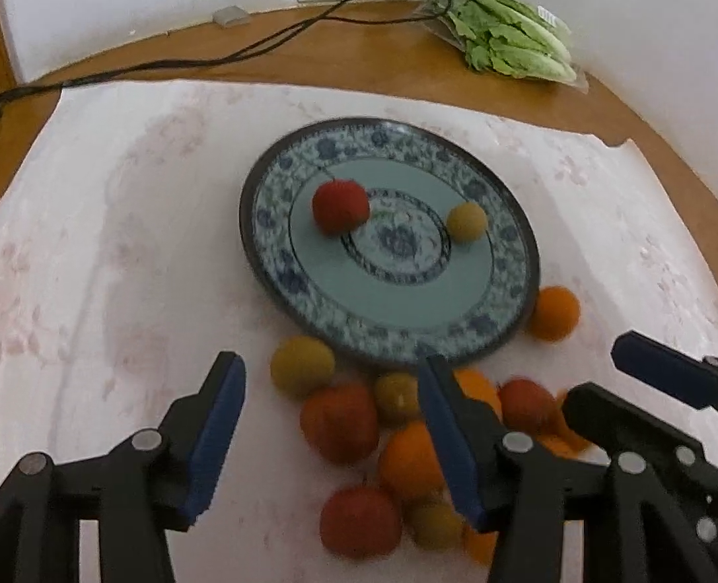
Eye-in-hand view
Question: is the point at <136, 108> nearer to camera compared to the point at <480, 88>
True or false?
Answer: true

Question: Find the depth of the point at <207, 333>.
Answer: ~18.0 cm

Question: Estimate how far from the lens the point at <98, 412> is.
Answer: ~14.7 cm

Question: Can you tell me which is farther away, the point at <108, 101> or the point at <458, 104>?
Answer: the point at <458, 104>

Question: Tell me the distance from the viewpoint to the point at <22, 321>.
Answer: ~15.3 cm

